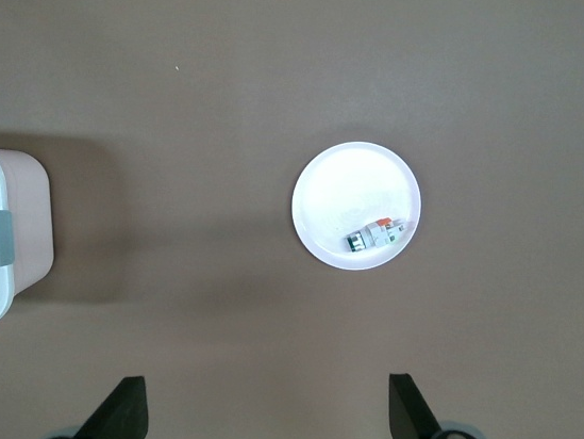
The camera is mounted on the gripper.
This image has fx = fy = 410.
1. What distance separates the surface at x=66, y=96 from the camera?
595 millimetres
2. Tell me if the surface at x=512, y=143 is beyond 1000 millimetres from the camera.
no
3. What's the camera depth reading for the surface at x=71, y=133?
603 millimetres
4. How far from the camera would you say the surface at x=47, y=276 is?
636 millimetres
5. how far apart the surface at x=66, y=96 and the surface at x=69, y=242
214 millimetres
